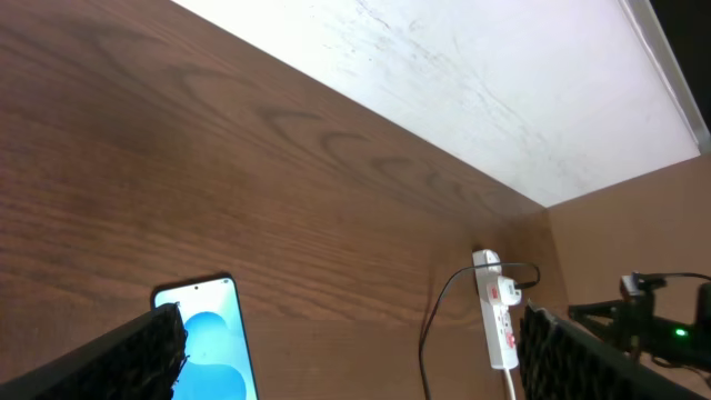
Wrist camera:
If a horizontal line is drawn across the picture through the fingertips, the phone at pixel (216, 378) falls below it.
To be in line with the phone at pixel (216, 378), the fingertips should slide 4.9 inches to the left.
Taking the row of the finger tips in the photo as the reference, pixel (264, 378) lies below it.
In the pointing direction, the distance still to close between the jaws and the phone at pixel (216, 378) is 5.6 inches.
